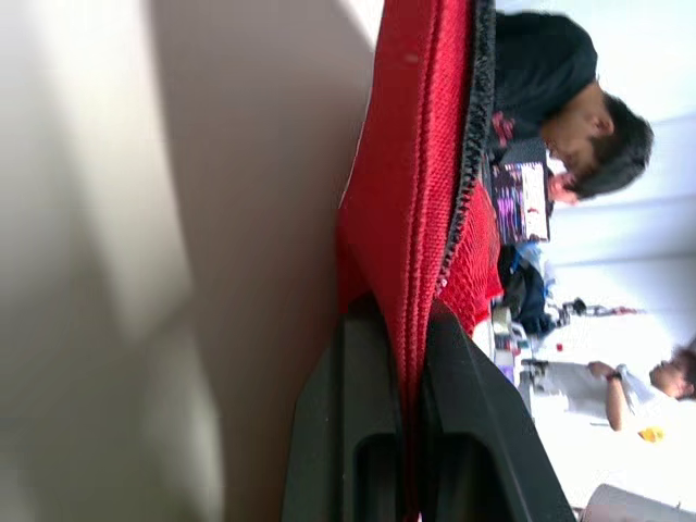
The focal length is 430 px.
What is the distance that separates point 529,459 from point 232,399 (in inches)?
2.00

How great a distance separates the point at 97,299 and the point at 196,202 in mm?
26

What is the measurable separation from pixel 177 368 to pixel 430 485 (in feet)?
0.14

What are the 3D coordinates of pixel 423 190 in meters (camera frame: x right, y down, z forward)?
(0.011, -0.011, 0.063)

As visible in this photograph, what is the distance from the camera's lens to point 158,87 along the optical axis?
7.8 centimetres

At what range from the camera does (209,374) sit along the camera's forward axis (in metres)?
0.08

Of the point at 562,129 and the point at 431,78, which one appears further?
the point at 562,129

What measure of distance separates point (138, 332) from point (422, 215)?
0.05 metres

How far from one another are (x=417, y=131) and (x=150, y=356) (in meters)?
0.05

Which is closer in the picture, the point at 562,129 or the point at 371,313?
the point at 371,313

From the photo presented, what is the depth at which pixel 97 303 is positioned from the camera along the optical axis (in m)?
0.06

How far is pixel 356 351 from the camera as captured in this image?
64mm

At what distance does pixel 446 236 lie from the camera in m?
0.07

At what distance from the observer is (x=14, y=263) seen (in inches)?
2.24

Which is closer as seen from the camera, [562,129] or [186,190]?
[186,190]

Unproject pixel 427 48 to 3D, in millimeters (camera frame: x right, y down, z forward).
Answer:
(11, -32, 62)

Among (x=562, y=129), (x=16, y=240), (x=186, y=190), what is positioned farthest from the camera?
(x=562, y=129)

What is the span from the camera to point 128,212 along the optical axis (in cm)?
7.0

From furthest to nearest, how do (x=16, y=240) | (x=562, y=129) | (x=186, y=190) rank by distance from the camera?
(x=562, y=129) → (x=186, y=190) → (x=16, y=240)

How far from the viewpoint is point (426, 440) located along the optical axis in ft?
0.20

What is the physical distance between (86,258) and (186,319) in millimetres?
19

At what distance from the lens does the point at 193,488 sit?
0.230 feet

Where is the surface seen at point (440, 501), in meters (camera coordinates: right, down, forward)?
(0.013, 0.034, 0.061)
